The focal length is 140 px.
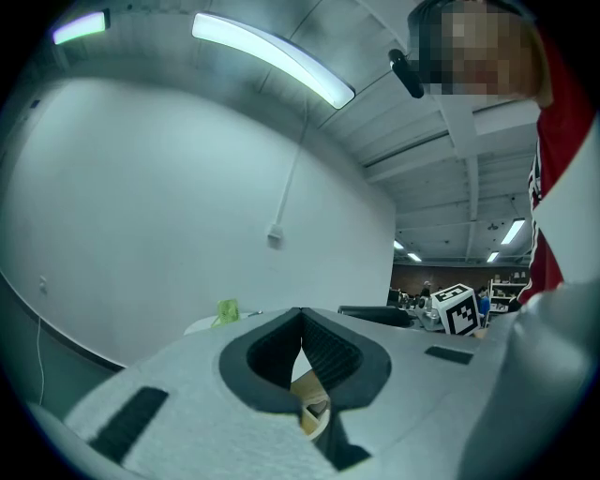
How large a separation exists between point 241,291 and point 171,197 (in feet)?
2.47

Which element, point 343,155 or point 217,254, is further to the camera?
point 343,155

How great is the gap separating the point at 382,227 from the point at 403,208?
3.392ft

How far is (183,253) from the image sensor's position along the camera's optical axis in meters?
0.70

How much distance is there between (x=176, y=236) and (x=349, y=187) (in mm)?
1666

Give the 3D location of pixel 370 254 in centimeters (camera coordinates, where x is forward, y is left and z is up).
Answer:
(167.9, -91.1, -20.9)

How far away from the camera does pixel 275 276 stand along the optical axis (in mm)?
1007

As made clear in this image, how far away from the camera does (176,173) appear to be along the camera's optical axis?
69.0 centimetres

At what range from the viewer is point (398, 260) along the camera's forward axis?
442.7cm

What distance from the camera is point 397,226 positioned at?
3.14 meters

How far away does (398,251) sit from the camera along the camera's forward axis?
13.268 ft

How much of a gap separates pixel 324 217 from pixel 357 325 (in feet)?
4.15

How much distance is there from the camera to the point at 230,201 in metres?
0.88

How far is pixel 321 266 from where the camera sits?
1.24m

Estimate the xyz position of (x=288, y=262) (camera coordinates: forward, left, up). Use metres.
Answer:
(1.072, 0.084, -0.184)

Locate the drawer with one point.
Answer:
(311, 401)

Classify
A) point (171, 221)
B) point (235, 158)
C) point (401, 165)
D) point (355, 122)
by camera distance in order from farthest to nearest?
point (401, 165) > point (355, 122) > point (235, 158) > point (171, 221)

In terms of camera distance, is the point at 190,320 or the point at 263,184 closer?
the point at 190,320
